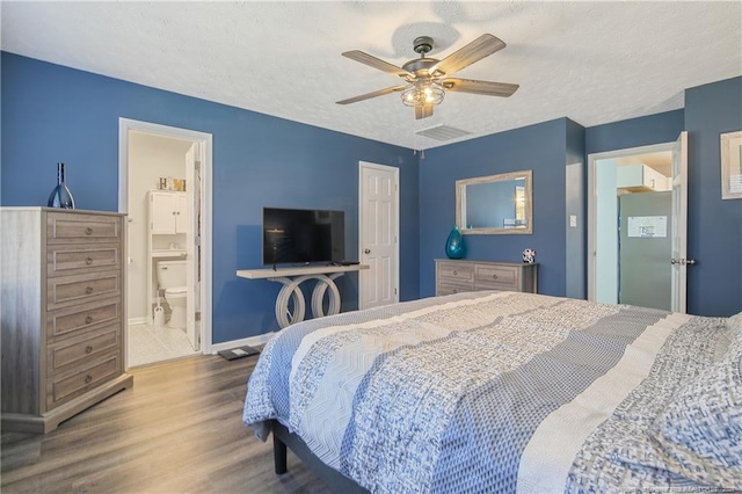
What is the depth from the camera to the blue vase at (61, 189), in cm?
250.1
